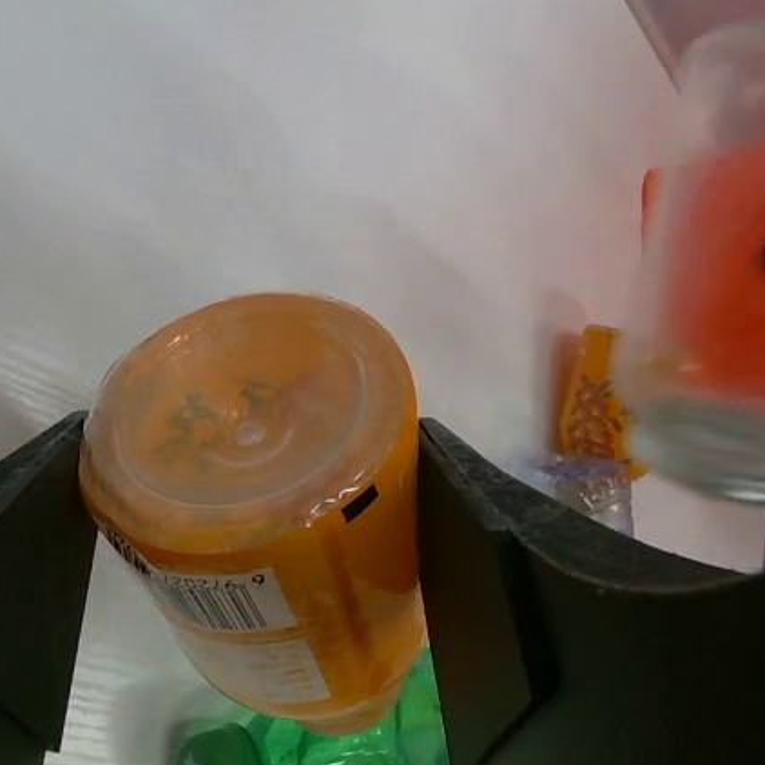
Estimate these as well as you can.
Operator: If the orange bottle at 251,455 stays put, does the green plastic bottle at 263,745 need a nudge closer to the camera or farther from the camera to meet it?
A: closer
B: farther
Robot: A
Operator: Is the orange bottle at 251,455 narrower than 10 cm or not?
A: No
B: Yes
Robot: B
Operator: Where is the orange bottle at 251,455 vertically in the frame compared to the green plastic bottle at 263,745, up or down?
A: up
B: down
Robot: A
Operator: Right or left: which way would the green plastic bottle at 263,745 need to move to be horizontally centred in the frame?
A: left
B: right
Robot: B
